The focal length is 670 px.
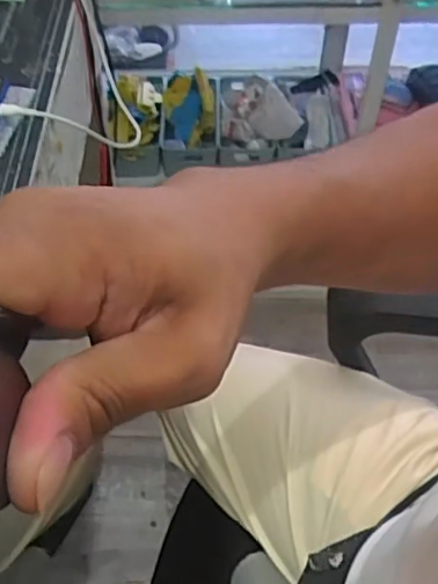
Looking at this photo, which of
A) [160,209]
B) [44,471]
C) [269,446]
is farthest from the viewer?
[269,446]

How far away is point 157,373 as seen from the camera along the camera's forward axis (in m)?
0.18

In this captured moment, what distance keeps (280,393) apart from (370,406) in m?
0.08

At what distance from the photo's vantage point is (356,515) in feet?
1.61

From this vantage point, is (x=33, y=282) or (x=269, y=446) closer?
(x=33, y=282)

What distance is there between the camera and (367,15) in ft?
3.41

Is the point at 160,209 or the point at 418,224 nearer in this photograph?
the point at 160,209

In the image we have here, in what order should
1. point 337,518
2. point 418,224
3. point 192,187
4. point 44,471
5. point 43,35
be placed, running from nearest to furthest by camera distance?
point 44,471
point 192,187
point 418,224
point 337,518
point 43,35

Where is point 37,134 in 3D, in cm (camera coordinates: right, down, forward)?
(-14.5, -12.5, 52.7)

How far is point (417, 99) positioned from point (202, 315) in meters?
1.26

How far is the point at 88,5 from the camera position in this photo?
0.68 metres

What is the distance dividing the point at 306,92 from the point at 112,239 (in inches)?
46.89

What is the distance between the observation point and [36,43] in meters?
0.62

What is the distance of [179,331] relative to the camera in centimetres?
18.5

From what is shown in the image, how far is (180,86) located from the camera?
1.25 meters

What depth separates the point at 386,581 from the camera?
0.33 m

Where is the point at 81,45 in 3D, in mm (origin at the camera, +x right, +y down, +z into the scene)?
(-141, -252, 681)

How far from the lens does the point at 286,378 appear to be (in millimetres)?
596

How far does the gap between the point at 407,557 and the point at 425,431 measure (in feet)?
0.66

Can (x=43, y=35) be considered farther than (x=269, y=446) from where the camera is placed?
Yes

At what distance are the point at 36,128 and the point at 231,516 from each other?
382 mm

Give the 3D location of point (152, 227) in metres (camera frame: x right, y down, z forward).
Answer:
(-0.019, -0.018, 0.184)

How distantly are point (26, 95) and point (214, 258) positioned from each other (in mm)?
411
